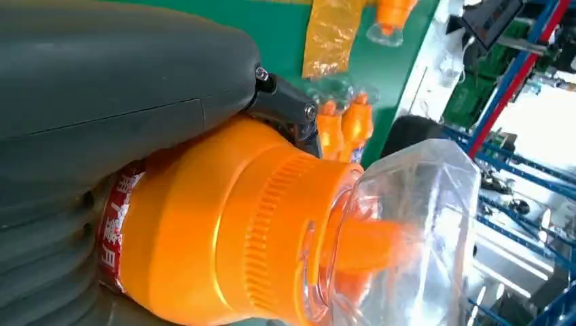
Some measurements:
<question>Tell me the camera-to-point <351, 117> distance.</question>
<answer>approximately 49.6 cm</answer>
